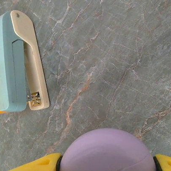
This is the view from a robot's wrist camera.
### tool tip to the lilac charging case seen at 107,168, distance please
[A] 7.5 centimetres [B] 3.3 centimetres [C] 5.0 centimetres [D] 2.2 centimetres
D

